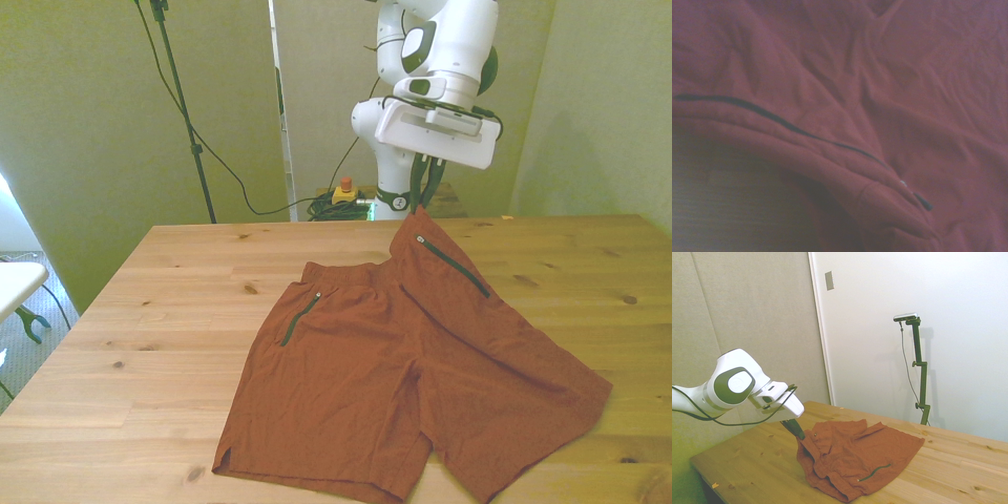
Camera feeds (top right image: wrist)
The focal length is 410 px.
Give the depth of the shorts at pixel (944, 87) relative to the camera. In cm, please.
37.4cm.
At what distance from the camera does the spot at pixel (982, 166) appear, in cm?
35.0cm.
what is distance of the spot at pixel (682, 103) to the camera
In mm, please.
289mm.
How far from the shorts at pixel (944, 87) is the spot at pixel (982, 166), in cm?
7.9cm.
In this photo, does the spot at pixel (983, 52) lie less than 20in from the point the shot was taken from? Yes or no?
Yes.
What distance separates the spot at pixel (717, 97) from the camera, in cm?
29.5cm.
